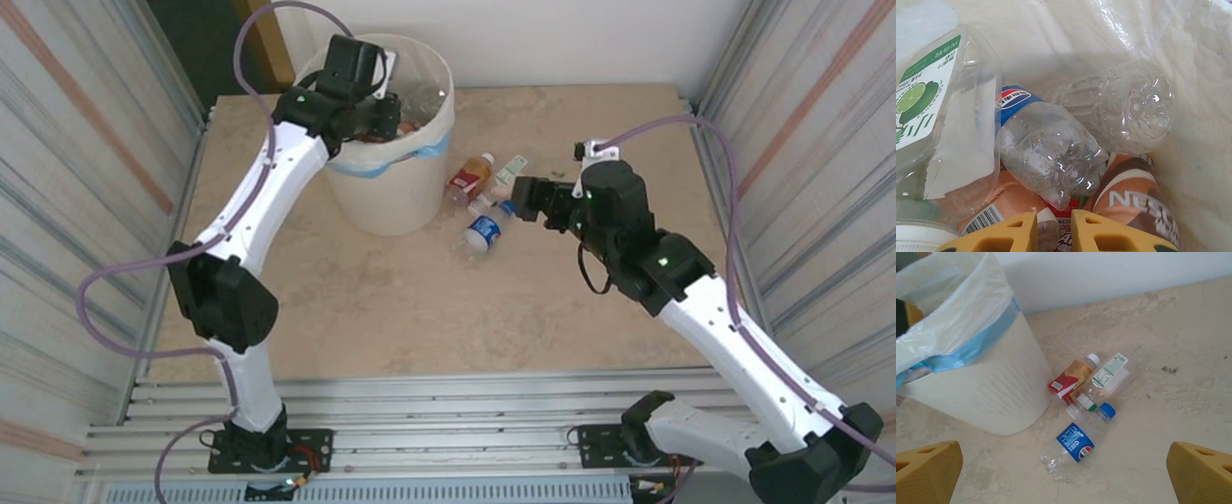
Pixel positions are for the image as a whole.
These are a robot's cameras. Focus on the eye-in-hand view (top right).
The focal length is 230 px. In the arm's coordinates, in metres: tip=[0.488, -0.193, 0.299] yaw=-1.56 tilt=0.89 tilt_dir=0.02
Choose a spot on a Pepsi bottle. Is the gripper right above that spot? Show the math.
Pepsi bottle: at (1041, 145)
Spot straight below the gripper: (1052, 225)
Gap right in the image ≈ -0.006 m
Gap up in the image ≈ 0.037 m
Image right, in the arm's axes = (cos(yaw), sin(yaw)) = (cos(-1.56), sin(-1.56)) = (0.011, -1.000)
Image up, in the arm's axes = (-sin(yaw), cos(yaw)) = (1.000, 0.011)
Move = gap right × image right + gap up × image up = -0.006 × (0.011, -1.000) + 0.037 × (1.000, 0.011) = (0.037, 0.006) m
New position = tip + move = (0.488, -0.193) + (0.037, 0.006) = (0.525, -0.187) m
Length of the move = √(0.037² + 0.006²) = 0.037 m
Lined up (within 0.02 m)? 0.037 ≥ 0.02, so no
